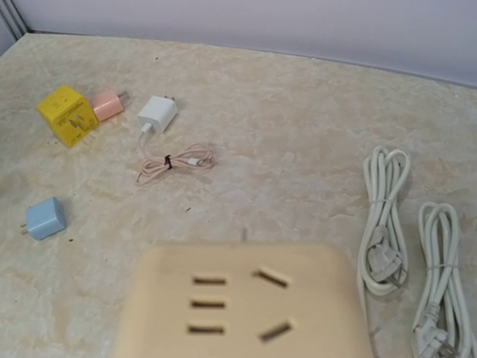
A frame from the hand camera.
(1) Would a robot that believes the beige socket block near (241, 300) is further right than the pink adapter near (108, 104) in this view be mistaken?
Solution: no
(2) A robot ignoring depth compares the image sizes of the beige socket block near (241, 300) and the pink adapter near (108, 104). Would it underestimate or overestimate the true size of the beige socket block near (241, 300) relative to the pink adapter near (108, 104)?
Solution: overestimate
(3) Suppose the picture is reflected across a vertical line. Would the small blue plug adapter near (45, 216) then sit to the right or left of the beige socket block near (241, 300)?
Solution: right
